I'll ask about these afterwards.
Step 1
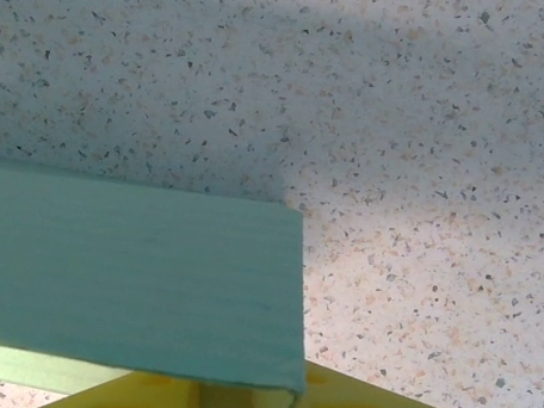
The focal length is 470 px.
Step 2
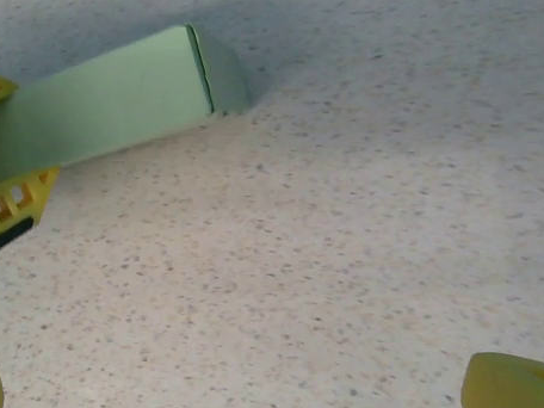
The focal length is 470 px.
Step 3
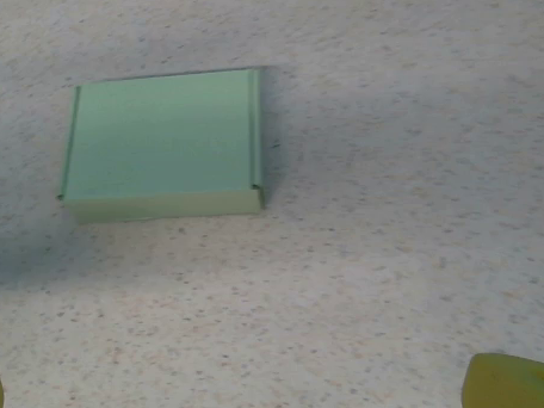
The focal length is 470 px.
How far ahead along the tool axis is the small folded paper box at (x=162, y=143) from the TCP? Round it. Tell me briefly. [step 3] 26 centimeters from the fingertips.
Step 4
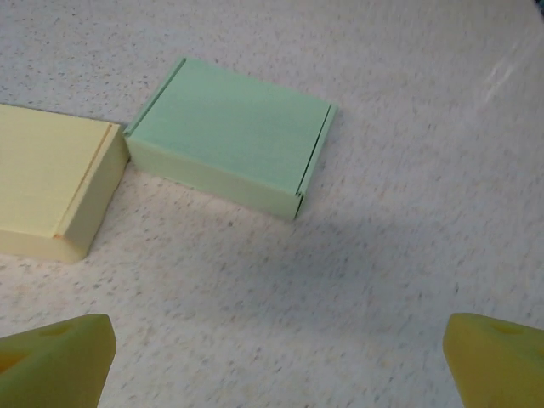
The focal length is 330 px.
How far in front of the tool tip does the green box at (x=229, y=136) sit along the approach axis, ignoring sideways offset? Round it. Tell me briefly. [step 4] The green box at (x=229, y=136): 20 centimeters.
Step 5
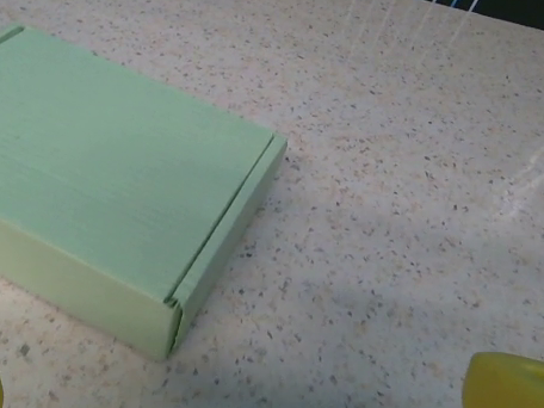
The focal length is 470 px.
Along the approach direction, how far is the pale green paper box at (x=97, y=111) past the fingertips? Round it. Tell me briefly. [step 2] Approx. 14 centimeters.
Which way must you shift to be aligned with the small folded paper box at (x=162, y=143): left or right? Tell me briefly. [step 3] Looks like left.
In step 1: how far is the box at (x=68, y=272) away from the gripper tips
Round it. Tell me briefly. Close to 4 centimeters.
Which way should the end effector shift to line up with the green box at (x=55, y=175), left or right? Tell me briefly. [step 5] Hmm, left.
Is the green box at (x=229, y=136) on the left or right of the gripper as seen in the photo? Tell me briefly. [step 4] That's left.
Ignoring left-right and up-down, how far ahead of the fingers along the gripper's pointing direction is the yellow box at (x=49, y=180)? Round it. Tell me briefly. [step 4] The yellow box at (x=49, y=180) is 15 centimeters ahead.
